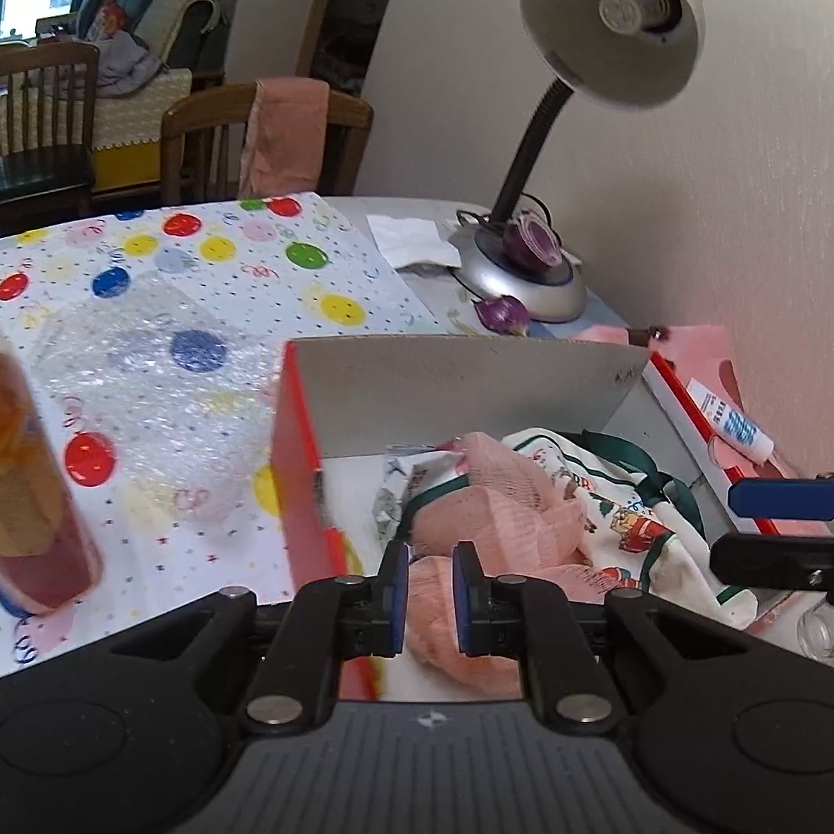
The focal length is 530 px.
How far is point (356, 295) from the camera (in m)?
0.478
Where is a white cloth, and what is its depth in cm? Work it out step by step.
Position in the image: (406, 242)
Edge pixels: (375, 241), (455, 248)
Size in pixels = sqrt((455 - 375)^2 + (248 - 241)^2) = 80 px
Real size: about 8.8 cm
Distance = focal length * real size / size in pixels = 530 * 8.8 / 80 = 58.3 cm
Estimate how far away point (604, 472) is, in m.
0.345
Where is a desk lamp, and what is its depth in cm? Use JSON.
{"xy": [617, 29], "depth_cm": 28.5}
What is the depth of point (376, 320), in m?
0.462
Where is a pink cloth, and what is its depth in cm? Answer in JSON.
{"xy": [280, 160], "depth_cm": 90.6}
